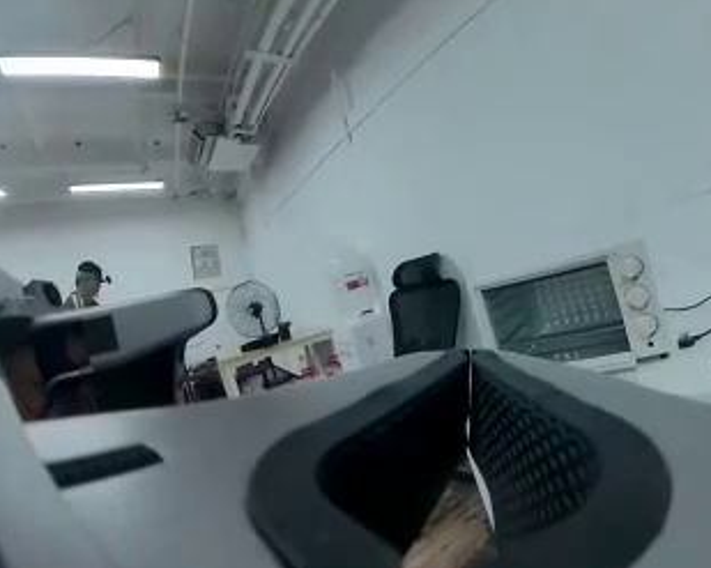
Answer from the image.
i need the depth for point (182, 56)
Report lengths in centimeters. 230.6
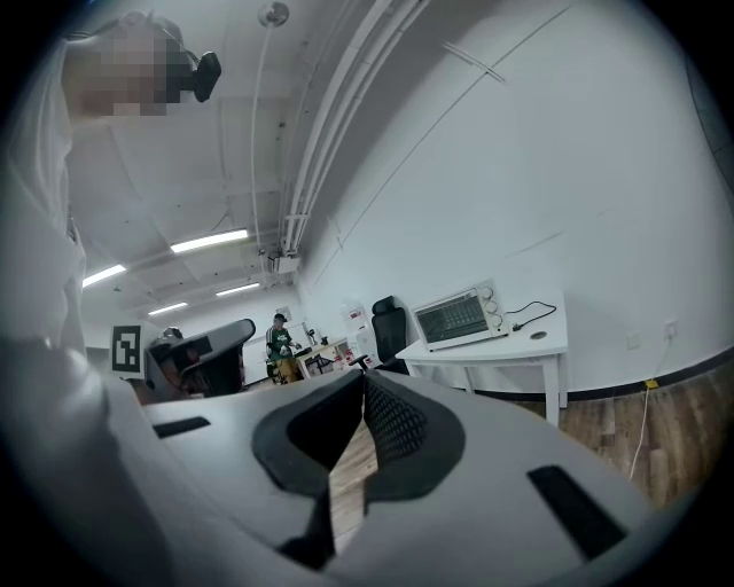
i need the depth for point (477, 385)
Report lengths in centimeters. 121.7
